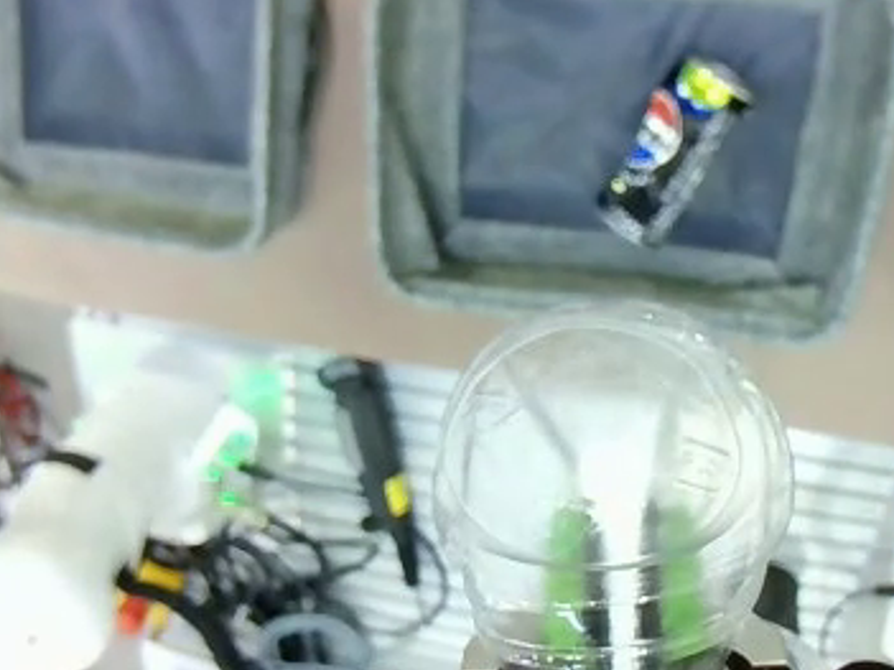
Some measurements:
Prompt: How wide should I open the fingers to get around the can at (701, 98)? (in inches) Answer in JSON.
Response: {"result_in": 1.7}

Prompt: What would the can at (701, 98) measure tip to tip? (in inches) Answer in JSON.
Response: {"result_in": 4.6}

